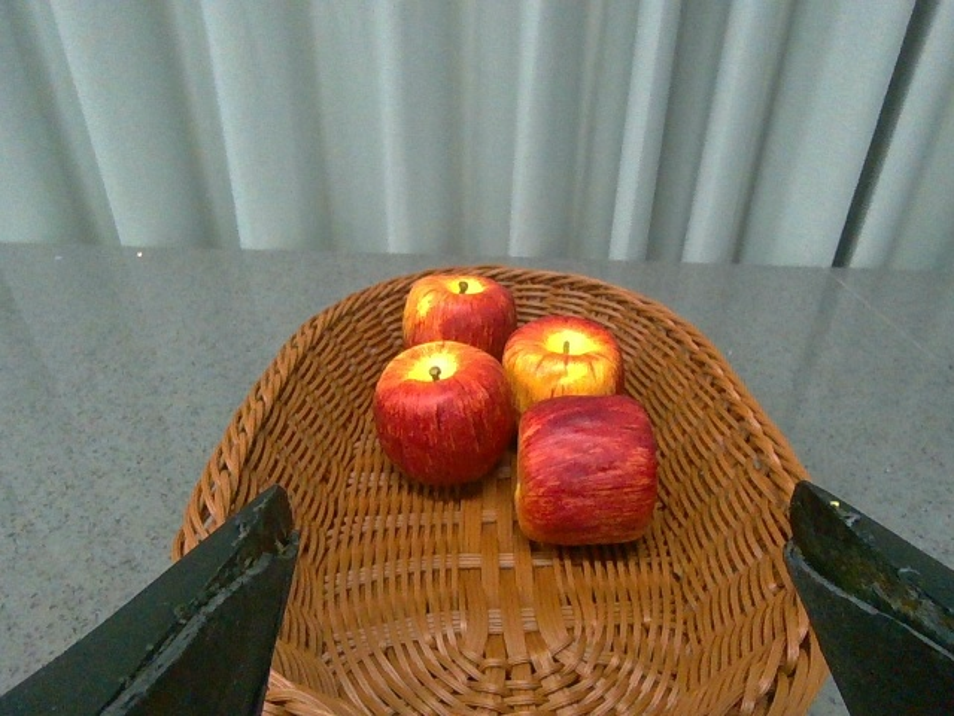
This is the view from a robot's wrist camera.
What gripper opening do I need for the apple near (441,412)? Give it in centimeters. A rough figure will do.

Probably around 7 centimeters.

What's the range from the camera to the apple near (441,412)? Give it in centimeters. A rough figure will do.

Estimated at 27 centimeters.

